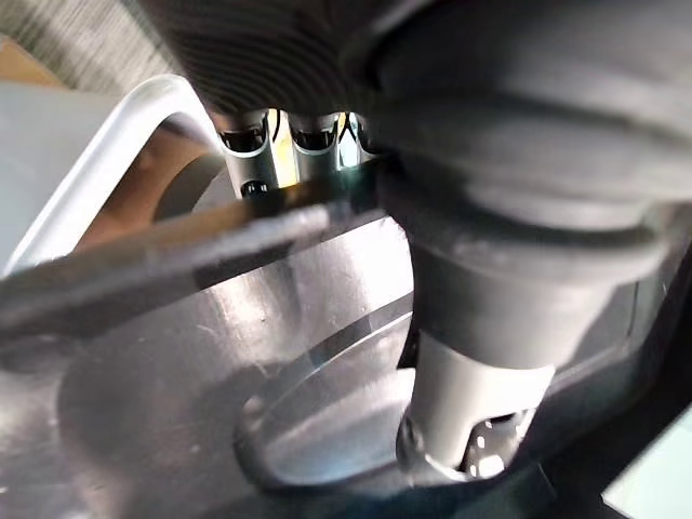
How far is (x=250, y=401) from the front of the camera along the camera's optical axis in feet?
0.378

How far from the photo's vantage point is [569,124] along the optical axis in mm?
50

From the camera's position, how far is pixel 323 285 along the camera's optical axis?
4.21 inches

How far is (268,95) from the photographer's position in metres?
0.077

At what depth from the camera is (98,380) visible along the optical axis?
8.3 cm

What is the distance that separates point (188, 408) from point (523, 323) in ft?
0.325

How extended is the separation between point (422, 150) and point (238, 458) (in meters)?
0.131

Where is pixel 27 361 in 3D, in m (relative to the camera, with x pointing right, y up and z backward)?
(-0.072, -0.020, -0.070)

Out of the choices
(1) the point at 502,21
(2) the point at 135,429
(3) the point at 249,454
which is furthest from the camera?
(3) the point at 249,454

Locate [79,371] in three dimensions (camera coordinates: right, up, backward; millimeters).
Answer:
(-69, -25, -81)

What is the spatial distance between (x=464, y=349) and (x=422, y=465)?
0.049 meters

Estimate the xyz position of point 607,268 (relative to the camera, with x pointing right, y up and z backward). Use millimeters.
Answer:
(41, 0, -53)

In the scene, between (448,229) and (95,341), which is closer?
(448,229)

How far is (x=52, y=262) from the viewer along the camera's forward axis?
6.9 centimetres

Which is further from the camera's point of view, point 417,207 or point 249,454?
point 249,454

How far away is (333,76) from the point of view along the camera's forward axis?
0.065 meters

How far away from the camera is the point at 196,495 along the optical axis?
0.125 meters

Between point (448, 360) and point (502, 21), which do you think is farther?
point (448, 360)

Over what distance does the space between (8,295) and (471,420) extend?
10.2 centimetres

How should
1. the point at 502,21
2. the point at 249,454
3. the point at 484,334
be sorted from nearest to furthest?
the point at 502,21 < the point at 484,334 < the point at 249,454

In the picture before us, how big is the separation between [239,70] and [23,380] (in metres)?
0.084

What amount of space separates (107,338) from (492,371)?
9.3 centimetres

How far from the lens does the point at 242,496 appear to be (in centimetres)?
14.0
